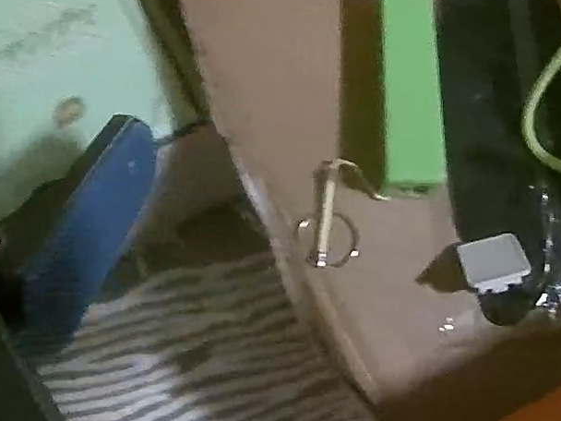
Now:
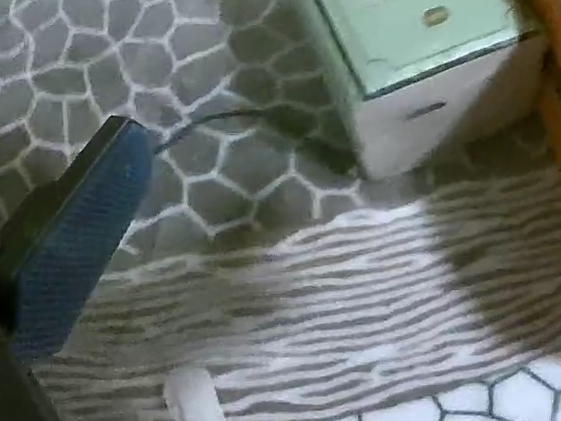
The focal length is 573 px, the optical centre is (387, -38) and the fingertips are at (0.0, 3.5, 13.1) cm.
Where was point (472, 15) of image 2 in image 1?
[115, 106]
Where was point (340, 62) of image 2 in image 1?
out of view
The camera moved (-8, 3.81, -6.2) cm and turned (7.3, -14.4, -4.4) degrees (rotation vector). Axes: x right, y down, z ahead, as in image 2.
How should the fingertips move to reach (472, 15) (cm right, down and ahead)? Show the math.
Same point in image 1: (115, 106)
Lens distortion: too large to triangulate
Estimated depth ≈ 22.6 cm
Right of the camera = (x − centre x) × depth / focal length = (472 − 387) × 22.6 / 573 = 3.4 cm
Down from the camera = (y − centre y) × depth / focal length = (15 − (-38)) × 22.6 / 573 = 2.1 cm
From the fingertips = (right, down, depth) − fingertips = (3.4, 2.1, 22.6) − (0.0, 3.5, 13.1) = (3.4, -1.4, 9.5) cm
Would the fingertips close on that exact spot? no
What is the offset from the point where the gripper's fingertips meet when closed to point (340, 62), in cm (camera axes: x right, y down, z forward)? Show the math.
Same point in image 1: out of view, so can't triangulate
Estimated depth ≈ 21.5 cm
Right of the camera = (x − centre x) × depth / focal length = (340 − 387) × 21.5 / 573 = -1.8 cm
Down from the camera = (y − centre y) × depth / focal length = (62 − (-38)) × 21.5 / 573 = 3.8 cm
From the fingertips = (right, down, depth) − fingertips = (-1.8, 3.8, 21.5) − (0.0, 3.5, 13.1) = (-1.8, 0.3, 8.4) cm
Would the fingertips close on that exact spot? no
